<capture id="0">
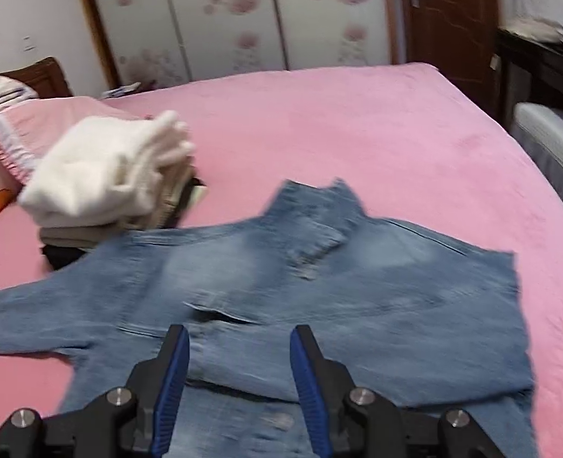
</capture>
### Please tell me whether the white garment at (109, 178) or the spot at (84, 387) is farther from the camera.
the white garment at (109, 178)

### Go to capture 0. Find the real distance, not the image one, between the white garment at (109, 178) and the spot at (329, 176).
40.5 cm

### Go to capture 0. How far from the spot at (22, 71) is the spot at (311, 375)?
211.8 cm

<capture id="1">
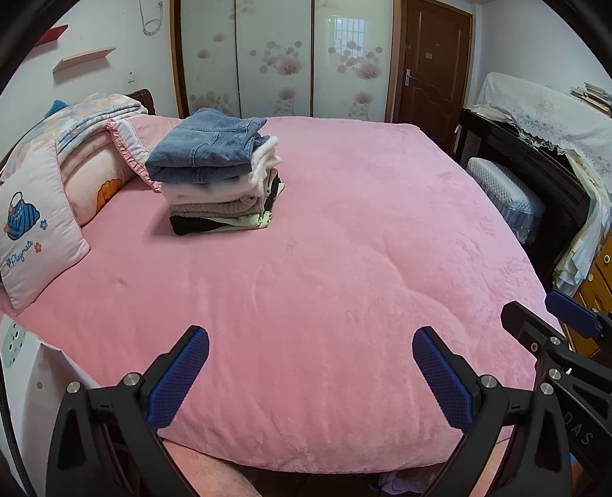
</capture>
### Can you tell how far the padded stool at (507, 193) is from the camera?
109.5 cm

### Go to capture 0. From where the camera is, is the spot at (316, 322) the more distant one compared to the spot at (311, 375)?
yep

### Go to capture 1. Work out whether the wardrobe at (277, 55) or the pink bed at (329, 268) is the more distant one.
the wardrobe

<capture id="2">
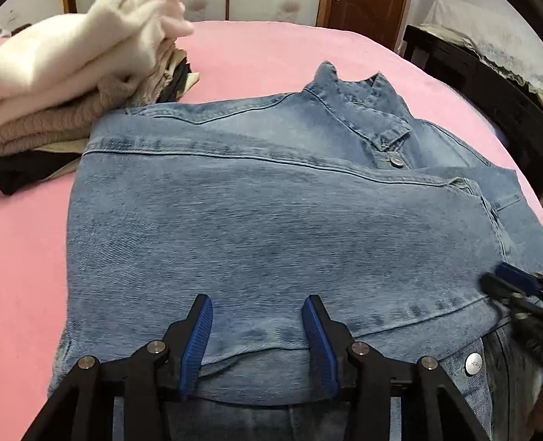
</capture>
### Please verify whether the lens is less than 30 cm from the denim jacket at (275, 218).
yep

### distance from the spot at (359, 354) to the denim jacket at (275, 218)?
8.4 cm

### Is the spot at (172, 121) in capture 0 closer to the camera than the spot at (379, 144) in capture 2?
nope

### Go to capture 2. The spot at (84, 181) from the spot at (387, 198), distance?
21.4 cm

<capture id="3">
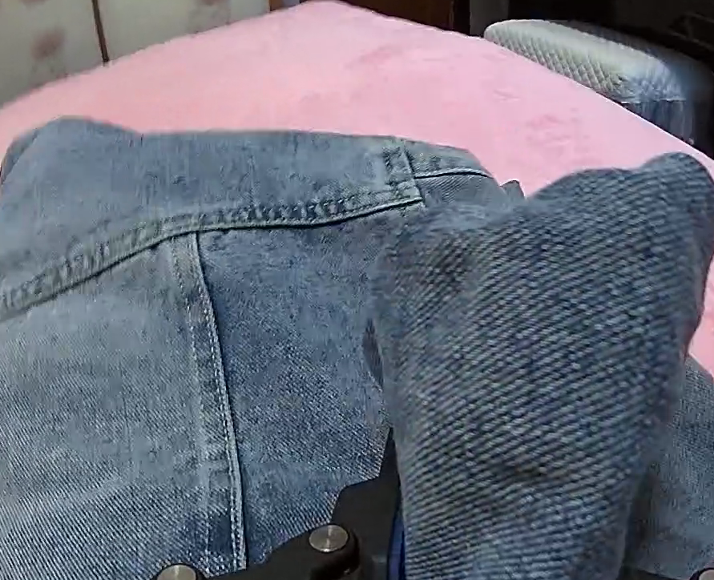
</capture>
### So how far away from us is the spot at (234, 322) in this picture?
14.7 cm

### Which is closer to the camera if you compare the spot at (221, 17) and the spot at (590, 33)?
the spot at (590, 33)

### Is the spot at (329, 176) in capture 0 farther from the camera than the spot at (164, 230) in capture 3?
yep

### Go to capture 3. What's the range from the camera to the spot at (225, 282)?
15.5 cm

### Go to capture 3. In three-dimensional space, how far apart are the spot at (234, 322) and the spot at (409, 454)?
9.0 cm

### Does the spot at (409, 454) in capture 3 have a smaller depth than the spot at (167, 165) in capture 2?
yep

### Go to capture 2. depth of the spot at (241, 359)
9.1 cm

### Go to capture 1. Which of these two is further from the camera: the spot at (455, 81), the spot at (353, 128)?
the spot at (455, 81)

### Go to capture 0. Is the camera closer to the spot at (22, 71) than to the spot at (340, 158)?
nope

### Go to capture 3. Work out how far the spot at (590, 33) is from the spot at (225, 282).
130.8 cm

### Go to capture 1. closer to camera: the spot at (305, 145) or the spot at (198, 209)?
the spot at (198, 209)

